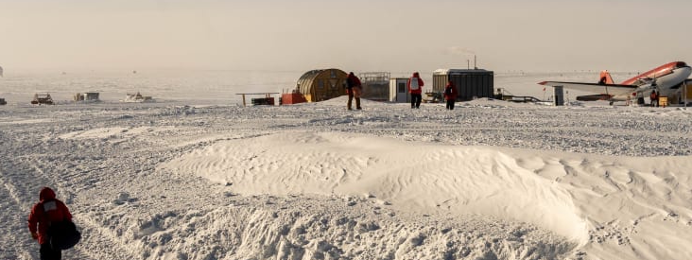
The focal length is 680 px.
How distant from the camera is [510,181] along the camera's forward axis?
34.8 feet

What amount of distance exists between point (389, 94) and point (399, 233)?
1464 inches

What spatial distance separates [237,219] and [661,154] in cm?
800

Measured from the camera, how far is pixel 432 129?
17905 mm

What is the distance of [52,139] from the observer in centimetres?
2187

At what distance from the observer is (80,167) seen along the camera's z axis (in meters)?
16.6

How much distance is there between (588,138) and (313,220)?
848 cm

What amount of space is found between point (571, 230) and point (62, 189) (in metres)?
10.6

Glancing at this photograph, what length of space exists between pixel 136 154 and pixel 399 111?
10048mm

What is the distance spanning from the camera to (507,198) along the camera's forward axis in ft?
33.2

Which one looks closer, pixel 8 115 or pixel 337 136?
pixel 337 136

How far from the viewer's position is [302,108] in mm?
28915

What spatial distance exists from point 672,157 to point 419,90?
15248 mm

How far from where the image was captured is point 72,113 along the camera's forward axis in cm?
3349

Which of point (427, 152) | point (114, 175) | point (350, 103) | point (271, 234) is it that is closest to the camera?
point (271, 234)

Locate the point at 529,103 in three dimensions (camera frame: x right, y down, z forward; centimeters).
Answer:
(924, -133, 3410)

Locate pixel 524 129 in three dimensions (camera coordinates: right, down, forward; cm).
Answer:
(474, -3, 1805)

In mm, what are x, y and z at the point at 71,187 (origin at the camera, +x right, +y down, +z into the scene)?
(-5839, 1226, 14621)

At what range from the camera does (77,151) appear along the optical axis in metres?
19.0

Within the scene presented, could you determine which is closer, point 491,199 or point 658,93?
point 491,199

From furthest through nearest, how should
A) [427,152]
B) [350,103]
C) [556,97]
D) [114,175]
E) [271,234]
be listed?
1. [556,97]
2. [350,103]
3. [114,175]
4. [427,152]
5. [271,234]

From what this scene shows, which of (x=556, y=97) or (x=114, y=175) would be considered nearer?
(x=114, y=175)

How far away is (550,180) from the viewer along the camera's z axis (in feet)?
33.0
